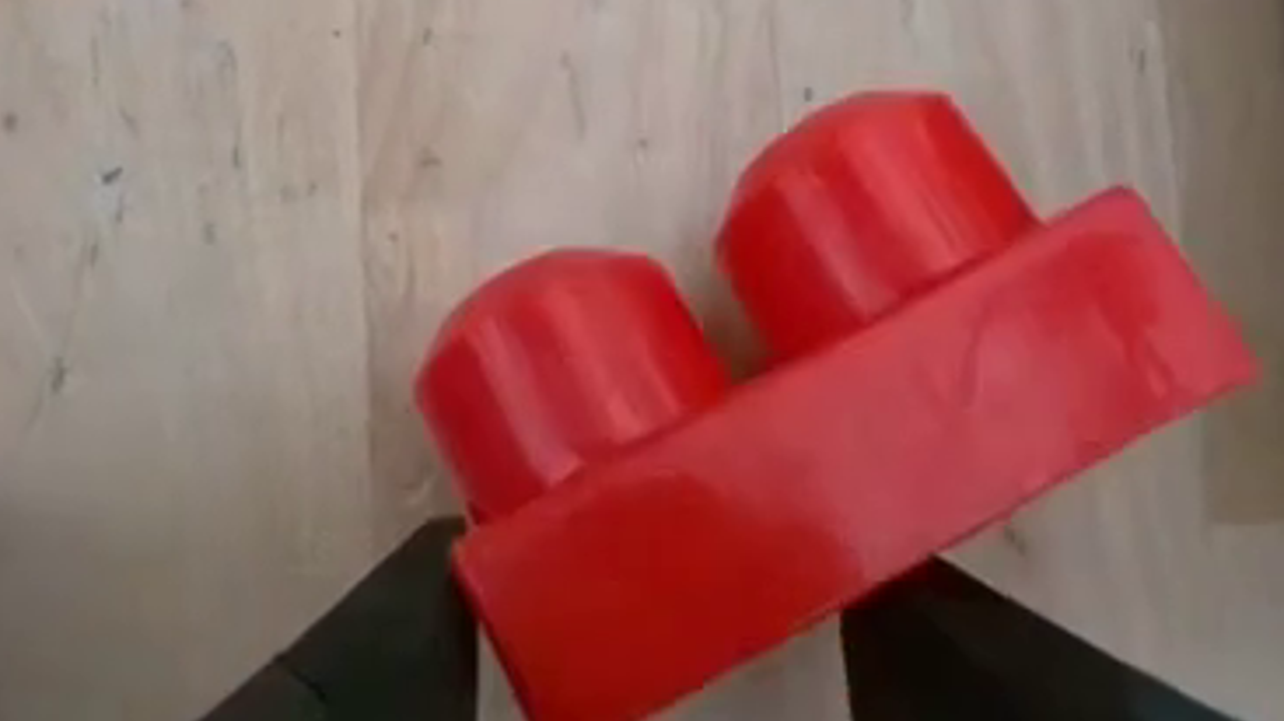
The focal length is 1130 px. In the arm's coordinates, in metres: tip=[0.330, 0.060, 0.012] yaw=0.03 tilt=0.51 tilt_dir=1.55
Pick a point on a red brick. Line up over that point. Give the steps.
Red brick: at (848, 456)
Spot straight below the gripper: (678, 568)
Offset right in the picture ≈ 0.008 m
Offset up in the picture ≈ 0.009 m
Picture right, in the arm's axes = (cos(yaw), sin(yaw)) = (cos(0.03), sin(0.03)) = (1.000, 0.030)
Picture up, in the arm's axes = (-sin(yaw), cos(yaw)) = (-0.030, 1.000)
Move = offset right × picture right + offset up × picture up = 0.008 × (1.000, 0.030) + 0.009 × (-0.030, 1.000) = (0.008, 0.009) m
Goal = tip + move = (0.330, 0.060) + (0.008, 0.009) = (0.338, 0.069) m
Length of the move = √(0.008² + 0.009²) = 0.012 m
Lined up before the move (within 0.02 m)? 0.012 < 0.02, so yes
